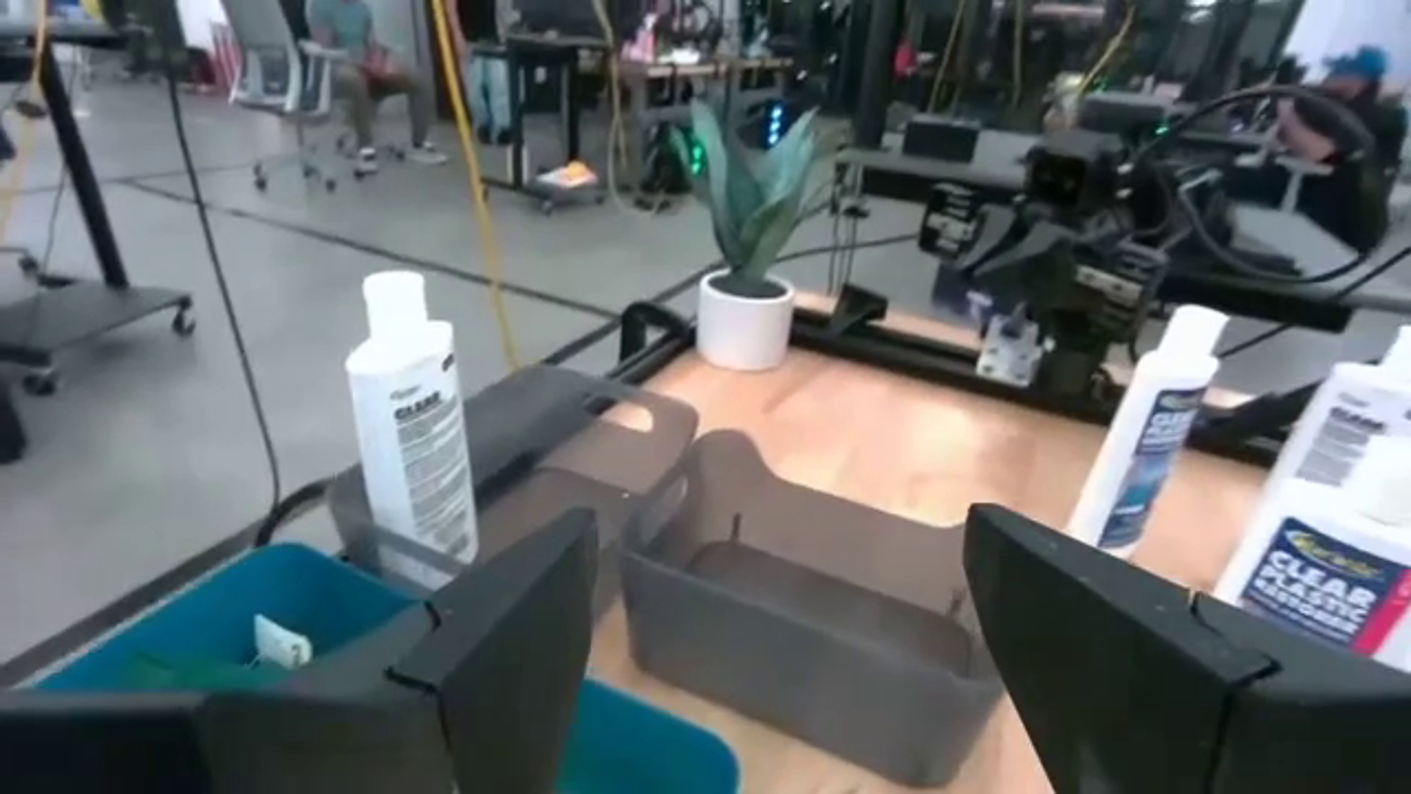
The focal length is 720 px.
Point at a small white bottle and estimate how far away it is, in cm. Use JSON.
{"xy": [1173, 373], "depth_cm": 42.1}
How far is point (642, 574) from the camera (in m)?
0.338
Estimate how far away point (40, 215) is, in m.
3.006
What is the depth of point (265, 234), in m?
3.567
